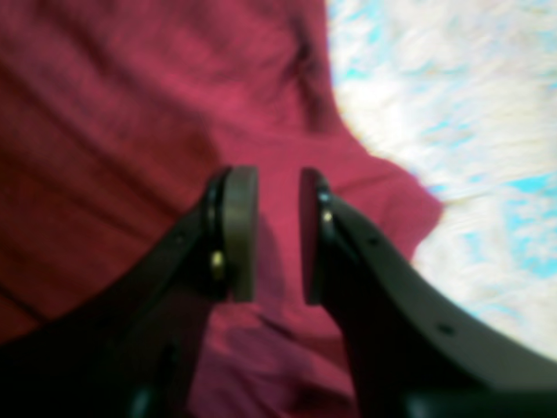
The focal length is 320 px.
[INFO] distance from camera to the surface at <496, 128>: 10.5 inches
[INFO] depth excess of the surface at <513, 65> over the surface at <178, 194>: 5.3 inches
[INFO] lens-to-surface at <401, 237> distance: 8.1 inches
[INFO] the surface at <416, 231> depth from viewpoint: 8.4 inches
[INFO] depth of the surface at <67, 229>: 5.4 inches
